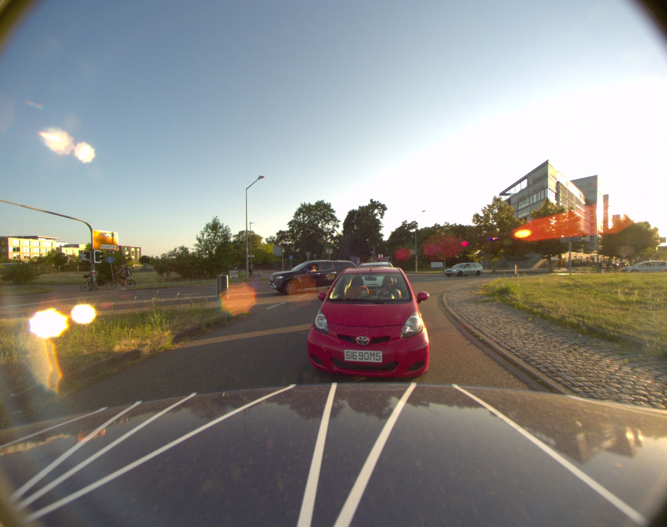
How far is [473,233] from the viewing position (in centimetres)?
4079

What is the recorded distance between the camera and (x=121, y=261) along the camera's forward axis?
25.2m

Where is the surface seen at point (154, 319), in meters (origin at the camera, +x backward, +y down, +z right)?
(-5.84, 1.34, -4.51)

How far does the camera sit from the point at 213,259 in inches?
1174

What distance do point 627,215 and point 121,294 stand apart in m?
85.7

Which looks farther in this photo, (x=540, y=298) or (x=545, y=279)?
(x=545, y=279)

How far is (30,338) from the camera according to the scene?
5073 millimetres

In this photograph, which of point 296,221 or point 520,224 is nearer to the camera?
point 520,224

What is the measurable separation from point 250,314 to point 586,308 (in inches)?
393

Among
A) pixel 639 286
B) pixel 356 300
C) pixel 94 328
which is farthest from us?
pixel 639 286

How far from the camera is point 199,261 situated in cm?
2745

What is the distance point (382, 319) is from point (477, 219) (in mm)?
48595

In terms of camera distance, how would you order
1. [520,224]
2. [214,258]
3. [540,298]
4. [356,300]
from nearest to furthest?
[356,300], [540,298], [214,258], [520,224]

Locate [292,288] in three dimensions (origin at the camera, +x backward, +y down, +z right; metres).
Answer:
(-12.11, 1.13, -2.19)

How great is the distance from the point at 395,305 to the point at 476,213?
154 feet

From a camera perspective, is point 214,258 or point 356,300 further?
point 214,258

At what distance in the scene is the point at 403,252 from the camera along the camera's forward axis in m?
58.5

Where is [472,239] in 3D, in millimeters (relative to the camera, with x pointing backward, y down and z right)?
(-41569, -4646, 24352)

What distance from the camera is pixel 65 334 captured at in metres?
5.24

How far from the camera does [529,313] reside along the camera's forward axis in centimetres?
633

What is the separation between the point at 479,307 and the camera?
7.76 m

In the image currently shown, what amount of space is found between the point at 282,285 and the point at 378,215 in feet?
136

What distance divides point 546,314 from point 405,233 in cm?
6625
